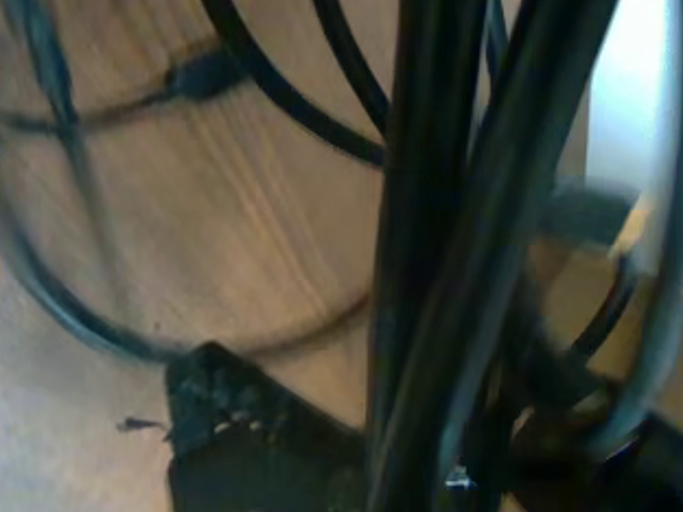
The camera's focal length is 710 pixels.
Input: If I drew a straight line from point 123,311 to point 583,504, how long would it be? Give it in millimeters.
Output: 269
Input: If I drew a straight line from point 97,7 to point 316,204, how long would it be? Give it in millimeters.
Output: 208
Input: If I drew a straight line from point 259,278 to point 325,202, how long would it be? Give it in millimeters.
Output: 67
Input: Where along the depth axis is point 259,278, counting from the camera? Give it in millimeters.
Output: 458
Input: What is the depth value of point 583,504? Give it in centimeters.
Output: 18.1
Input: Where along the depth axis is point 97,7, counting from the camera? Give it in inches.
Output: 11.4
